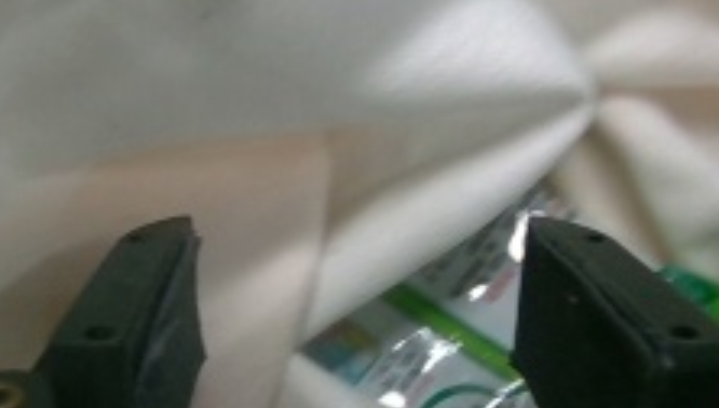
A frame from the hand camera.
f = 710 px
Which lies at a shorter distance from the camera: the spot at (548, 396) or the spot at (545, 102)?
the spot at (548, 396)

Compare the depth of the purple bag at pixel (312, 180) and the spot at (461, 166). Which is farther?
I can't tell, because I don't see any purple bag.

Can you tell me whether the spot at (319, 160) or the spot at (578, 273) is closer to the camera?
the spot at (578, 273)

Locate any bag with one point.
(432, 357)

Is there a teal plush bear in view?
no

